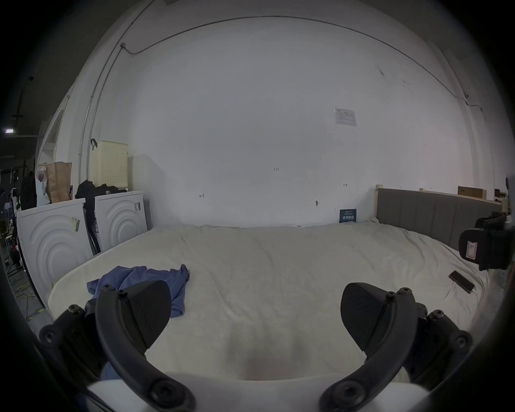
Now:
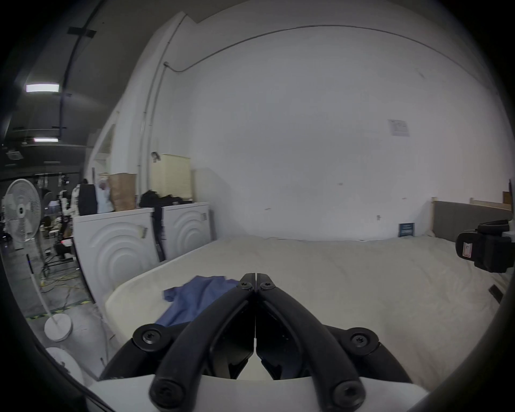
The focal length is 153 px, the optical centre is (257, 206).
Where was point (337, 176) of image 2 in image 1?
[273, 162]
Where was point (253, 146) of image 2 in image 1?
[189, 131]
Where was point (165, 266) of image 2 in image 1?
[95, 260]
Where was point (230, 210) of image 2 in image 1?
[165, 199]
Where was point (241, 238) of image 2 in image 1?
[174, 228]
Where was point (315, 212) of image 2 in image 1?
[250, 198]
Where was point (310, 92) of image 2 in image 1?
[255, 77]
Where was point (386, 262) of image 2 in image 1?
[322, 249]
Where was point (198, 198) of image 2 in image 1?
[134, 187]
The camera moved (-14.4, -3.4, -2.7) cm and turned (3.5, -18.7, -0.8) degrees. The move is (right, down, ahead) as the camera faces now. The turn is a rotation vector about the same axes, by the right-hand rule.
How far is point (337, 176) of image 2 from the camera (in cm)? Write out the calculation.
Same point in image 1: (273, 162)
Lens distortion: too large to triangulate
Depth by eye: about 112.4 cm
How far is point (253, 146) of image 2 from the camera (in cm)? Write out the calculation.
Same point in image 1: (189, 131)
Lens distortion: too large to triangulate
Depth by eye: about 138.0 cm
